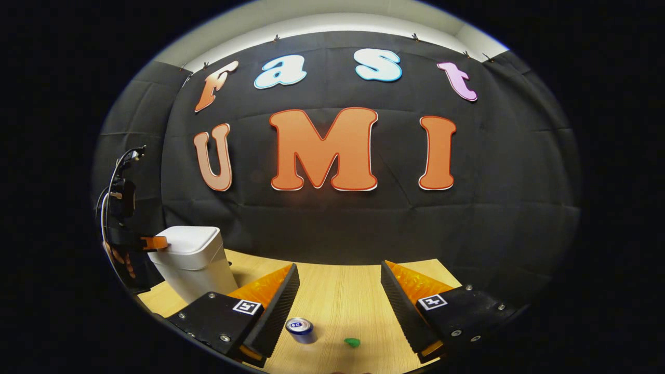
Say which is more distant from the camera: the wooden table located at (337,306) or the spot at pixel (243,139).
The spot at pixel (243,139)
